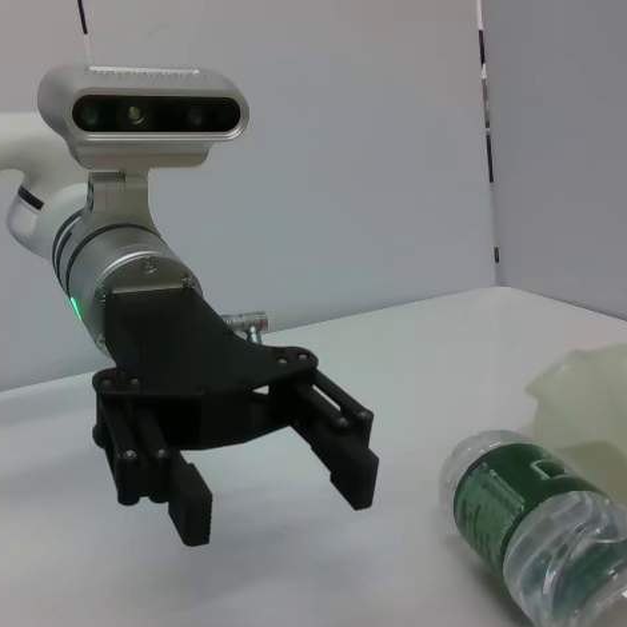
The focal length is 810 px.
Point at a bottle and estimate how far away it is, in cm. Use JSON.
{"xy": [543, 527], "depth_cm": 32.8}
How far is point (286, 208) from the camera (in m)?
0.862
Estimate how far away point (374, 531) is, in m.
0.447
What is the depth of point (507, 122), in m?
0.846
